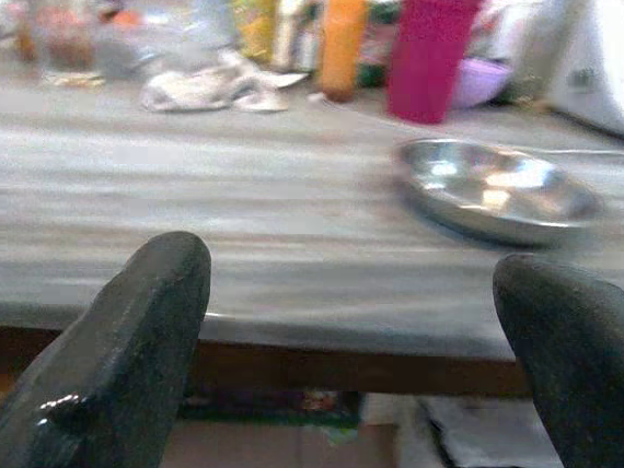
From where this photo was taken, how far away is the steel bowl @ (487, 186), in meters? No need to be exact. 0.35 meters
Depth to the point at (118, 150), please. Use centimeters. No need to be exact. 35 centimeters
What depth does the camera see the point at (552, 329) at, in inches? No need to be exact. 3 inches
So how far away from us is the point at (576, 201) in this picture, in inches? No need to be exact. 12 inches
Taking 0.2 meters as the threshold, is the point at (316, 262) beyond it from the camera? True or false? true
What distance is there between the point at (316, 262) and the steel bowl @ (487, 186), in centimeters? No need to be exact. 18 centimeters
